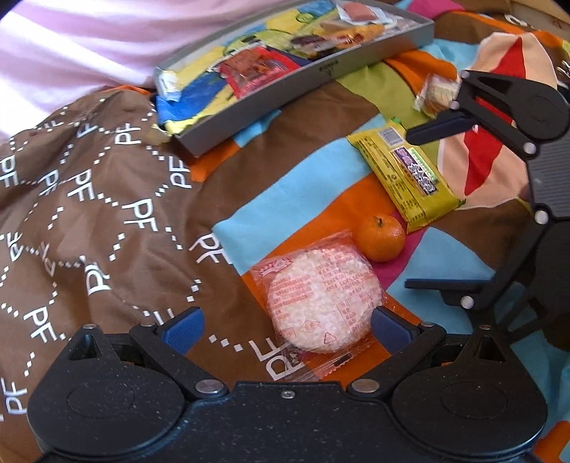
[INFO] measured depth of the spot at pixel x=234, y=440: 1.6 inches
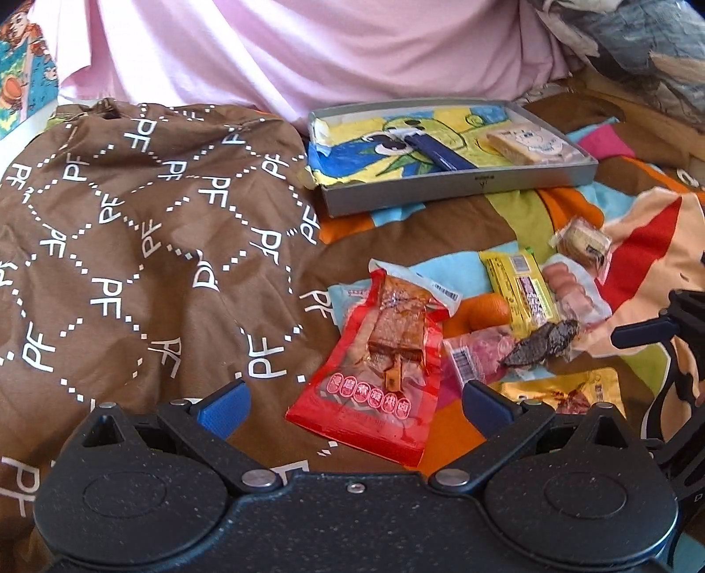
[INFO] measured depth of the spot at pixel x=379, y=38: 16.2 inches
